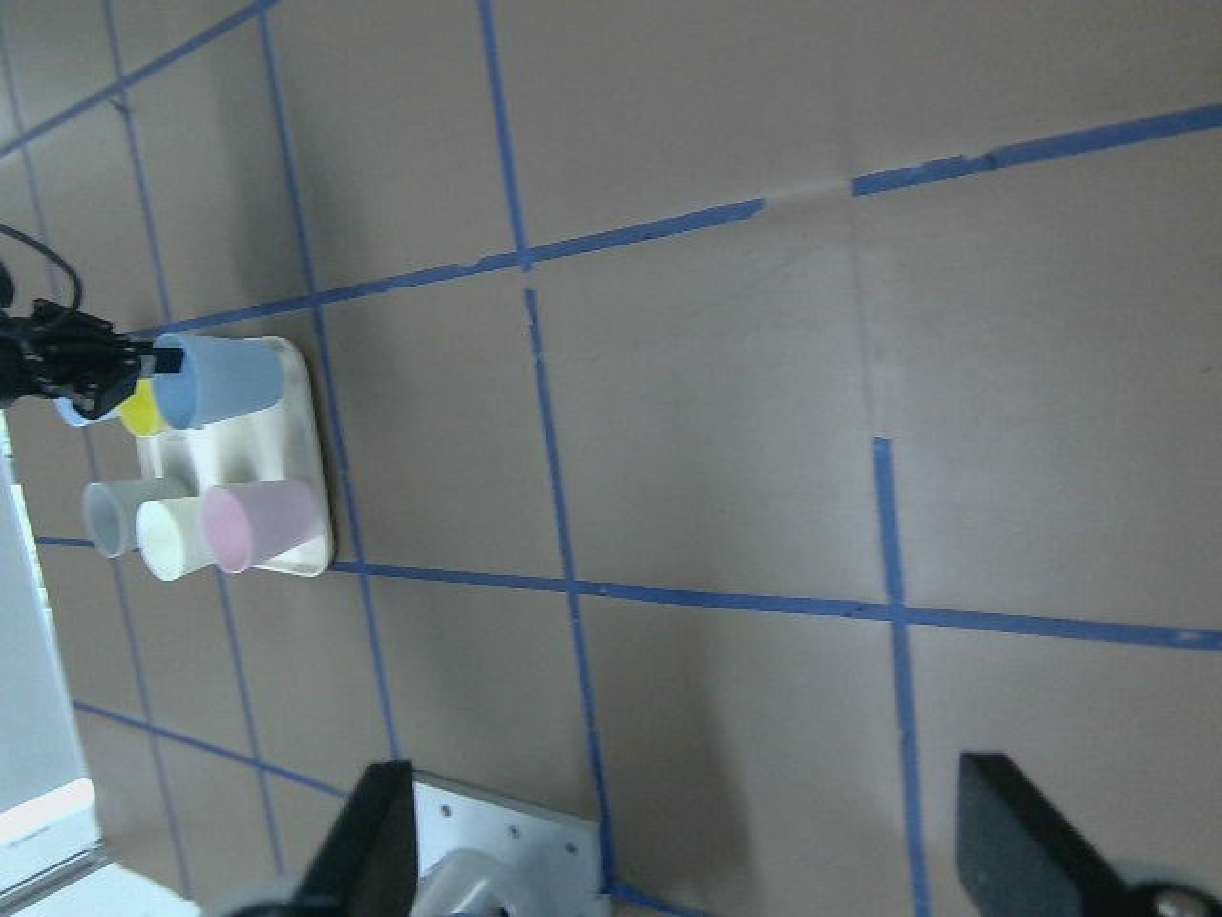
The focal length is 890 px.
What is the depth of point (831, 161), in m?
0.480
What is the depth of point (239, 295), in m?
0.820
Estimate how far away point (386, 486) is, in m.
0.752
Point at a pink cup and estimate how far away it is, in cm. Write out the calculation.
Location: (260, 520)
Opposite edges: (205, 531), (321, 519)
Size in the image = sqrt((321 - 205)^2 + (531 - 519)^2) = 117 px
Real size: about 9.9 cm
Depth = focal length * real size / size in the image = 890 * 9.9 / 117 = 75.3 cm
